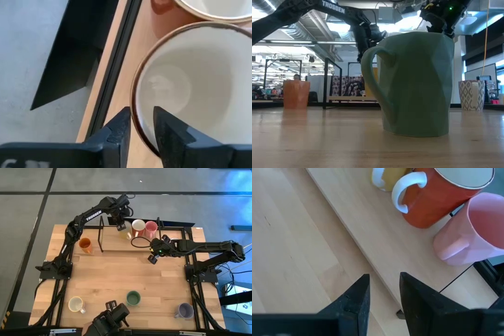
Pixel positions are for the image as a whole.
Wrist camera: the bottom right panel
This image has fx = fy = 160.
Input: How should the TCP move, along its own three axes, to reach the pink mug at pixel (486, 226)? (Unit: cm) Return JSON. Positive means right and down and forward.
Output: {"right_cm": 17.5, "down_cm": -1.4, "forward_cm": 15.2}
